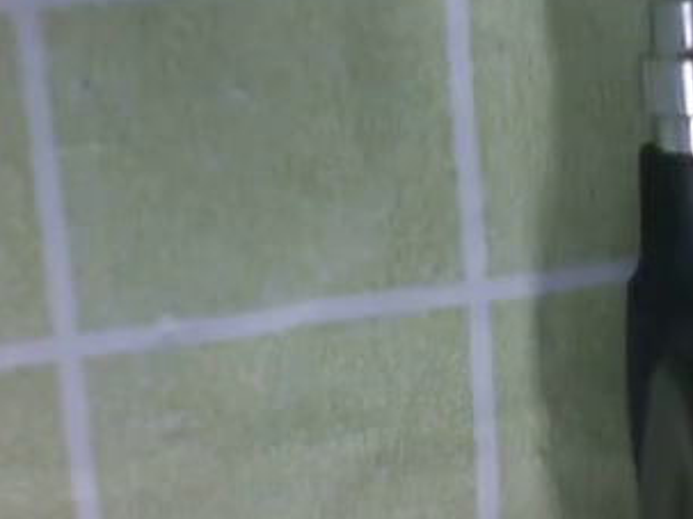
**Question:** I want to know how far the spot at pixel column 673, row 348 is from the camera.
(a) 27.1 cm
(b) 15.6 cm
(c) 47.1 cm
(d) 9.0 cm
**Answer:** (b)

**Question:** how far apart the spot at pixel column 497, row 218 and the spot at pixel column 495, row 305
In centimeters, please.
**Answer:** 1.0 cm.

**Question:** what's the real distance the spot at pixel column 460, row 1 to the spot at pixel column 691, row 245
(a) 3.7 cm
(b) 2.5 cm
**Answer:** (a)

**Question:** i need the depth for the spot at pixel column 460, row 1
(a) 11.1 cm
(b) 5.6 cm
(c) 7.9 cm
(d) 15.6 cm
**Answer:** (d)

**Question:** what depth is the spot at pixel column 497, row 218 at
(a) 3.5 cm
(b) 16.2 cm
(c) 7.5 cm
**Answer:** (b)

